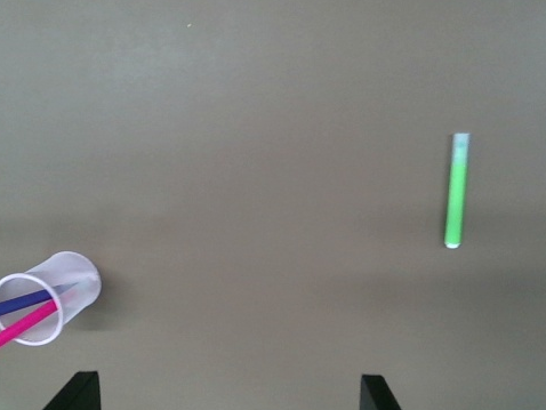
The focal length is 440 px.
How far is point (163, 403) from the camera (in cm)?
63.1
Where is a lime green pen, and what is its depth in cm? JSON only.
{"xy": [460, 141], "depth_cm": 48.8}
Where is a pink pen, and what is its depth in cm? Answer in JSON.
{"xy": [34, 318], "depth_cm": 51.7}
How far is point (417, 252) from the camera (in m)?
0.53
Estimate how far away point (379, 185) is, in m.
0.52
